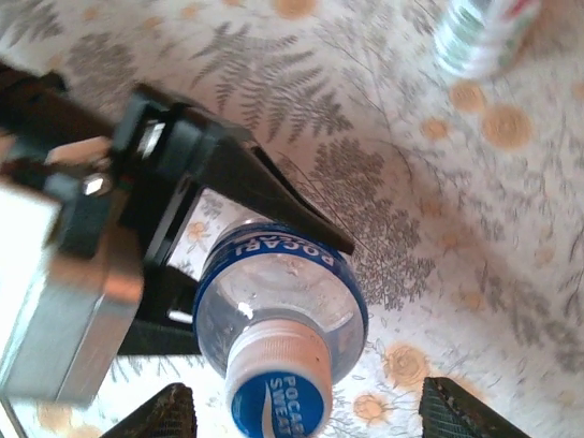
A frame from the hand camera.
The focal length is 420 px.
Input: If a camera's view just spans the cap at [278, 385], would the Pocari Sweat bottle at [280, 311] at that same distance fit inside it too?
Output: no
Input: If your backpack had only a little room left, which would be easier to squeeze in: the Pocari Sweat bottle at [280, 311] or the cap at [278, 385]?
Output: the cap
